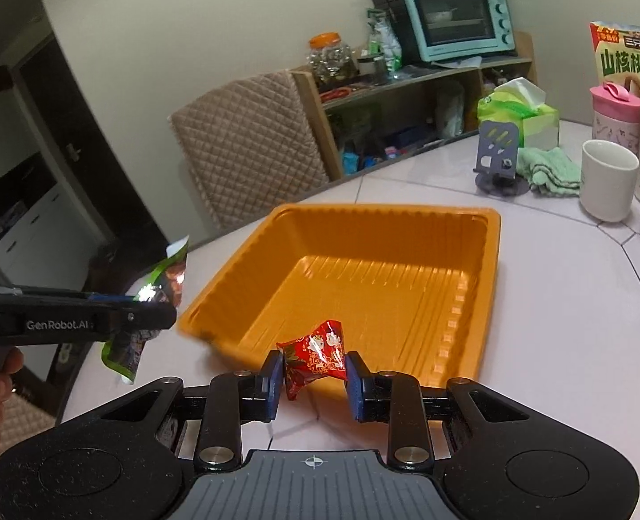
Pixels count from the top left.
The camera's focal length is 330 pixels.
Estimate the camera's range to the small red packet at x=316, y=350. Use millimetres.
138 mm.
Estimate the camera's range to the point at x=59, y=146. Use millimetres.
2189 mm.
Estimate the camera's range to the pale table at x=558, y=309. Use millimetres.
257 mm.
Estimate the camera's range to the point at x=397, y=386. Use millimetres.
87 mm.
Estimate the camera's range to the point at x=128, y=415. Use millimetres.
69 mm.
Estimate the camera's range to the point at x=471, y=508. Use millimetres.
38 mm.
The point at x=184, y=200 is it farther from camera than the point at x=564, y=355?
Yep.
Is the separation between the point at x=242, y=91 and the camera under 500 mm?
Nope.
